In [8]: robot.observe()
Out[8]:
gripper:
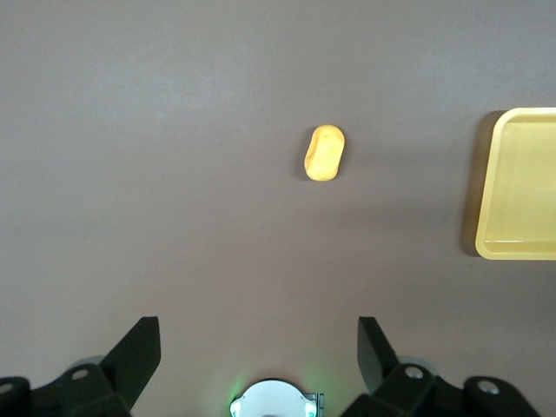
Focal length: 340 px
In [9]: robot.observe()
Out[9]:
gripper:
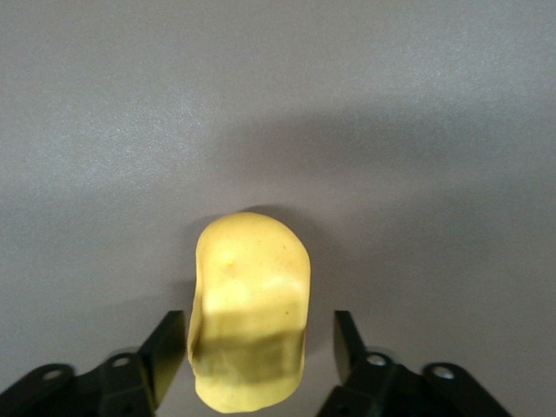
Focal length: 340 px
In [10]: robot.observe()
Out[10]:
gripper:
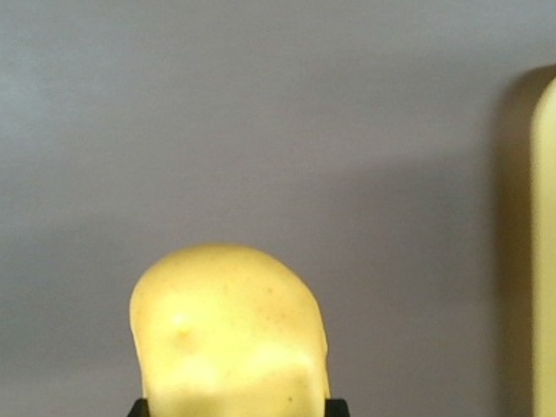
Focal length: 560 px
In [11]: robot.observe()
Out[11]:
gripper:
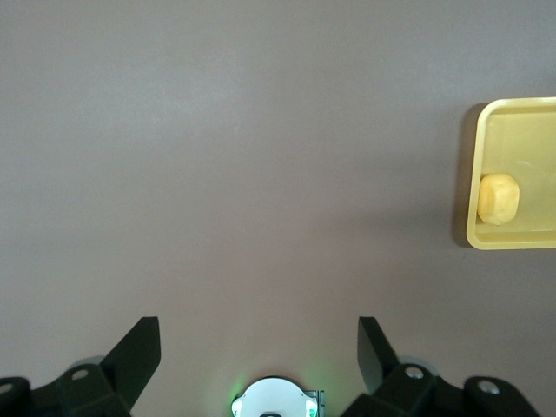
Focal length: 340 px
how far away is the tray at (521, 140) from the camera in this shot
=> It's roughly 23.1 inches from the lens.
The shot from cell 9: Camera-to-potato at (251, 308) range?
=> Maybe 5.3 inches.
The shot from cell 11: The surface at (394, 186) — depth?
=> It's 24.2 inches away.
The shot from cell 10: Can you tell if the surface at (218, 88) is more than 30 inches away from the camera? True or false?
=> false
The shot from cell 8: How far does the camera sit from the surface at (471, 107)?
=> Around 21.9 inches.
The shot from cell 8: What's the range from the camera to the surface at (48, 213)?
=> I'd say 25.1 inches.
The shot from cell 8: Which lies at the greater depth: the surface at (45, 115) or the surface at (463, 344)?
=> My answer is the surface at (463, 344).
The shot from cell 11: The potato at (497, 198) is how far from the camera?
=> The potato at (497, 198) sits about 22.5 inches away.
